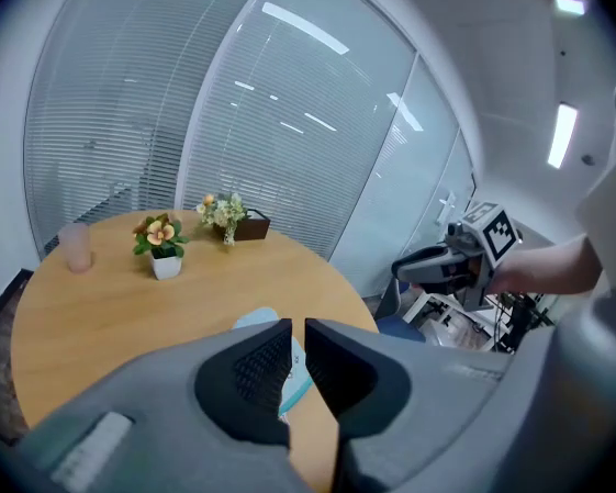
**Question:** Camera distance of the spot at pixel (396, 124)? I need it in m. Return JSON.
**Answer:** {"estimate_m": 0.991}

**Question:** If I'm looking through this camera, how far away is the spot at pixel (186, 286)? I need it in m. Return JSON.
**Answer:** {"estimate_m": 0.351}

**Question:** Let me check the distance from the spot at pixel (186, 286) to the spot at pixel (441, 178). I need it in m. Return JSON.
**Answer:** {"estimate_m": 2.494}

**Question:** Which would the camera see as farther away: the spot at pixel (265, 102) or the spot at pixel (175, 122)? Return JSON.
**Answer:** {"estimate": "spot at pixel (265, 102)"}

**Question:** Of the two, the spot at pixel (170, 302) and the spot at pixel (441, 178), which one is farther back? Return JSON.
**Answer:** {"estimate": "spot at pixel (441, 178)"}

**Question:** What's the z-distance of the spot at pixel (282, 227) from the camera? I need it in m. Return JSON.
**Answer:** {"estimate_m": 1.049}

